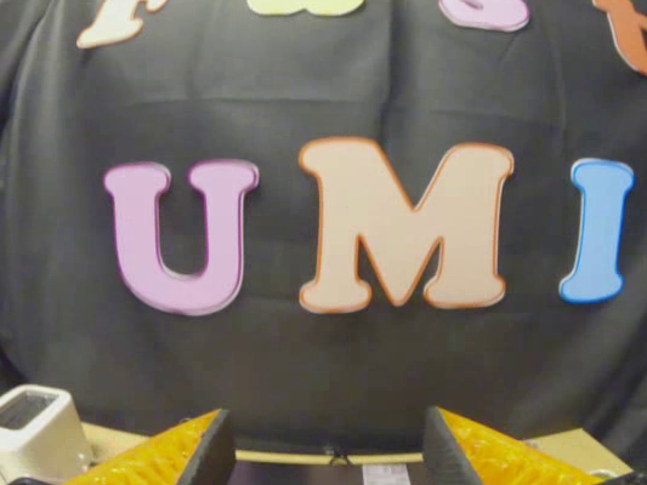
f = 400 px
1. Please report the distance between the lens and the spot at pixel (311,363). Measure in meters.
0.682m.
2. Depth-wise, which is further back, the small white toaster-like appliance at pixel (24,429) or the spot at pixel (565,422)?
The spot at pixel (565,422).
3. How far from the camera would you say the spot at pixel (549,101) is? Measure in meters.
0.646m.
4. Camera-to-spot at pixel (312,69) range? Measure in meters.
0.658m.
